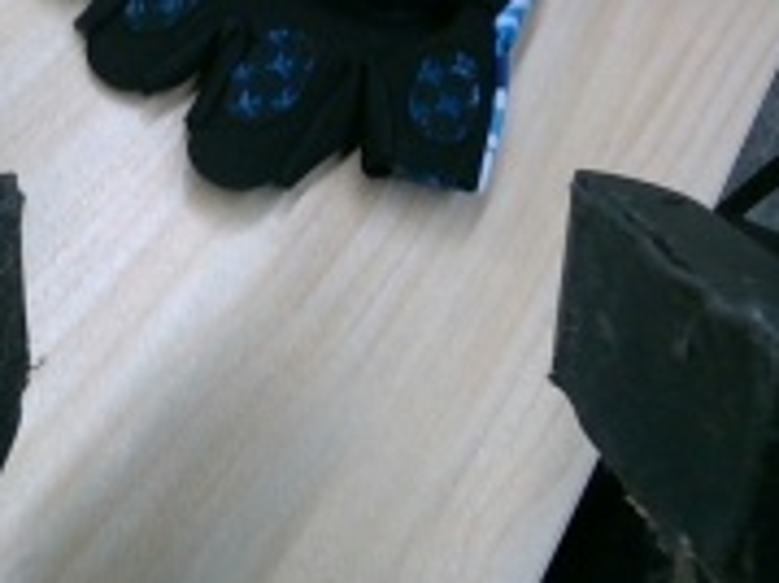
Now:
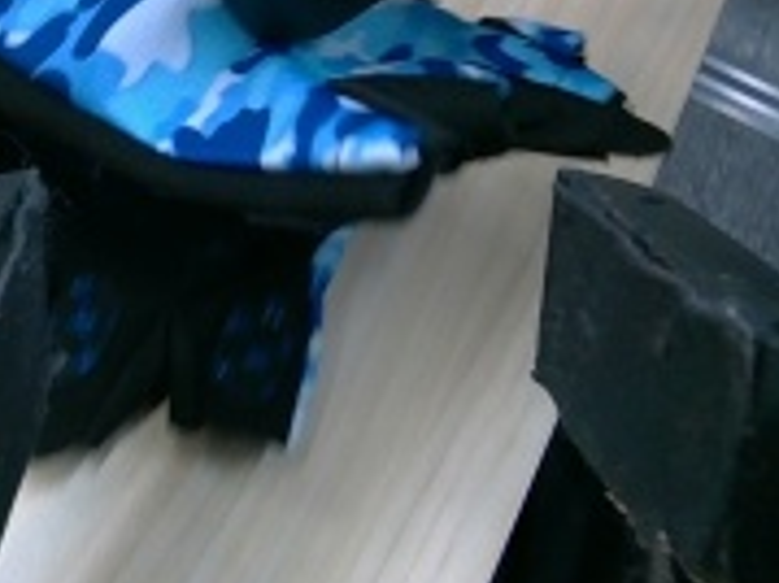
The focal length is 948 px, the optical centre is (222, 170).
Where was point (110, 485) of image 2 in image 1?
[300, 222]
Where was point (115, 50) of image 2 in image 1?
moved
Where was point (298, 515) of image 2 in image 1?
[477, 256]
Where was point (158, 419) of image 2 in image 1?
[348, 167]
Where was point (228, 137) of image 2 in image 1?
moved
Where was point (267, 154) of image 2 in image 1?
moved
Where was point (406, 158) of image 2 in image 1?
moved
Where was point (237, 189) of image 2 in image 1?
moved
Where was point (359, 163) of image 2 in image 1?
moved
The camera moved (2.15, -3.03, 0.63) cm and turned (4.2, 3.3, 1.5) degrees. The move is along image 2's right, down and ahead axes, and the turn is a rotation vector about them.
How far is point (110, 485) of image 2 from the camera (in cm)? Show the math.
Match in image 1: (300, 222)
Lens distortion: small
With the camera's turn undone = (300, 222) rotated by (-4.2, -3.3, -1.5) degrees = (248, 290)
Parallax in y = 290 - 485 = -195 px
Pixels from centre = 290 - 170 = 120 px
Depth = (focal length * move down - pixels from centre * move ahead) / parallax = (948 * (-3.03) - 120 * 0.63) / (-195) = (-2872.44 - 75.6) / (-195) = -2948.04 / (-195) = 15.1 cm
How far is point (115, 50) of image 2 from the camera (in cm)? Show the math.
Match in image 1: it moved, so can't triangulate
Estimated depth: about 13.1 cm
